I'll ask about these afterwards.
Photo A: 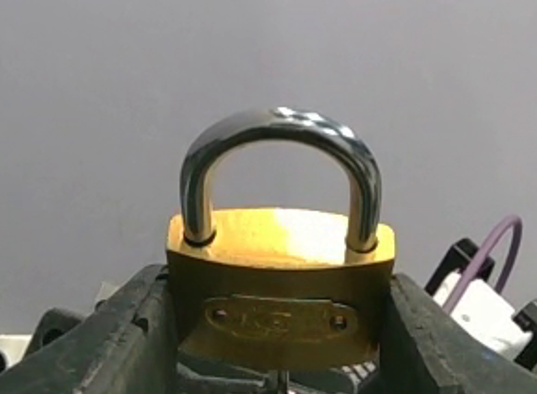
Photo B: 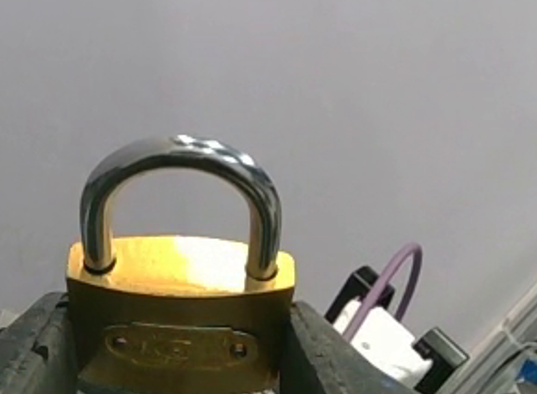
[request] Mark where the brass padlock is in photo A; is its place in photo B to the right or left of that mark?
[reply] left
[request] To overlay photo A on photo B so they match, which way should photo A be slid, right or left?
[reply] left
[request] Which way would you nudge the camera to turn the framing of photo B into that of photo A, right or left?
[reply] left
